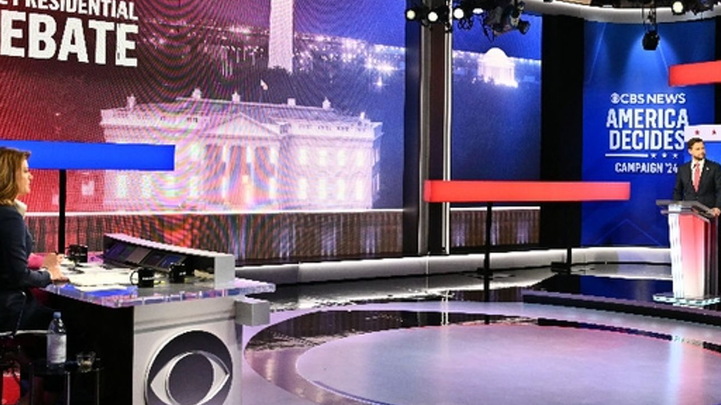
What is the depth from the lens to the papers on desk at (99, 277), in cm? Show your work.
Edges: (67, 276), (131, 272)
Physical size across the line of sight ~ 27.9 cm
Size in pixels = sqrt((131 - 67)**2 + (276 - 272)**2) = 64 px
Focal length ~ 900 px
Depth = focal length * physical size / size in pixels = 900 * 27.9 / 64 = 392.3 cm
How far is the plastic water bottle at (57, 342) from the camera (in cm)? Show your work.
Edges: (56, 311), (56, 367)
Physical size across the line of sight ~ 20.4 cm
Size in pixels = 367 - 311 = 56 px
Depth = focal length * physical size / size in pixels = 900 * 20.4 / 56 = 327.9 cm
